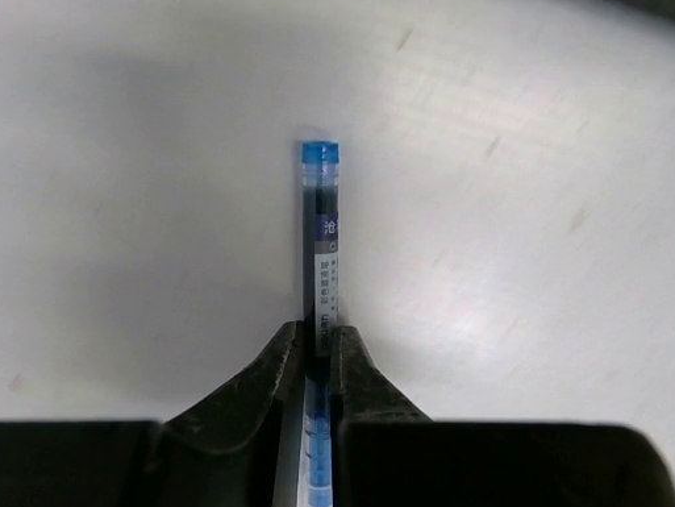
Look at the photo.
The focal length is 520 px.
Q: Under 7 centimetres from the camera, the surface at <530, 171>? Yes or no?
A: No
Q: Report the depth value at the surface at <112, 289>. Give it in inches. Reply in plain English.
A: The camera is separated from the surface at <112, 289> by 5.7 inches.
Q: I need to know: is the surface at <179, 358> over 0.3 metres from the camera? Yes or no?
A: No
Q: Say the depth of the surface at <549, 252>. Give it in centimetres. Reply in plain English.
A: In this image, the depth of the surface at <549, 252> is roughly 14.7 centimetres.
